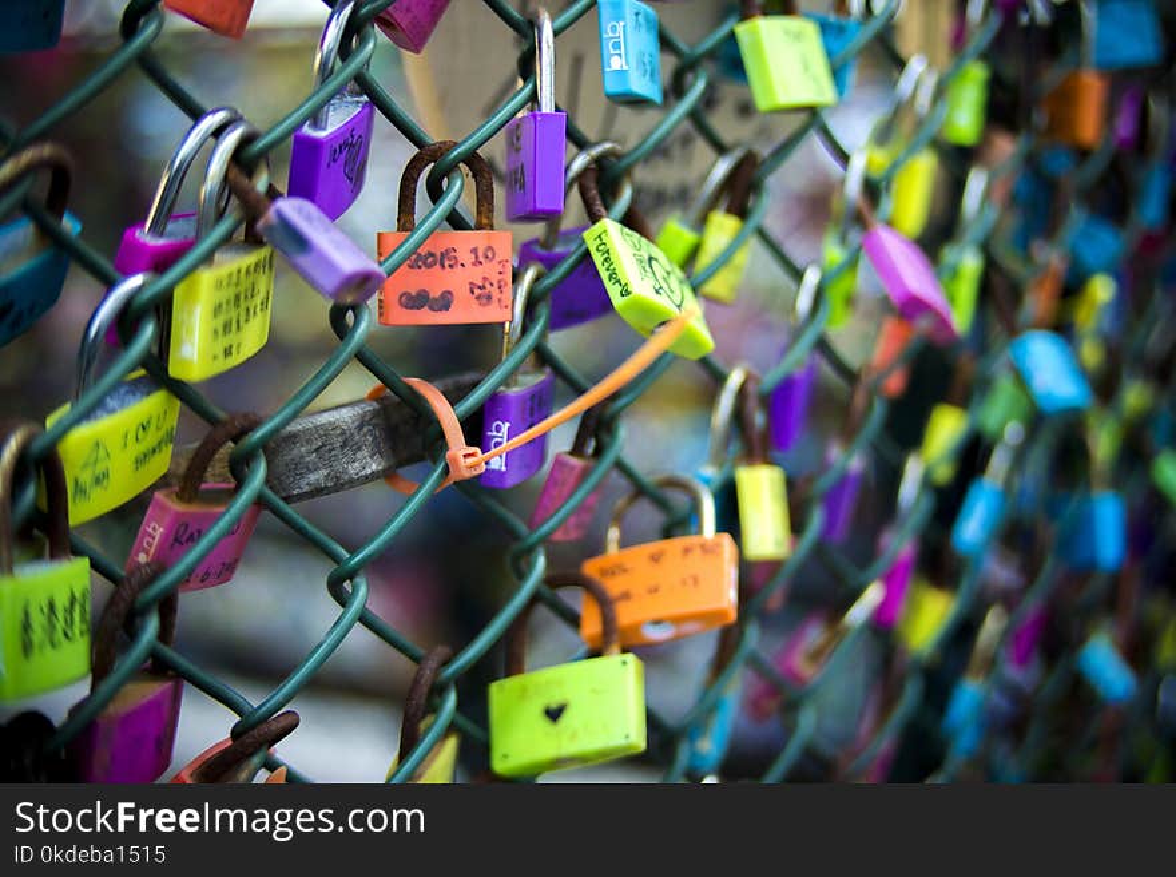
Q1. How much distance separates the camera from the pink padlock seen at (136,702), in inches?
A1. ~14.9in

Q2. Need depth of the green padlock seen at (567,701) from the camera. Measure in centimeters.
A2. ~44.0cm

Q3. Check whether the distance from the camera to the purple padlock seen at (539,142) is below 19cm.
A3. nope

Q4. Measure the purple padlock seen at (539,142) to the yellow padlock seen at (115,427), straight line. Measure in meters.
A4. ~0.132m

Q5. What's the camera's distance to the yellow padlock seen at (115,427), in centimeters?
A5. ~35.8cm

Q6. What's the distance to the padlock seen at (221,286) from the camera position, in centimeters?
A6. ~36.2cm

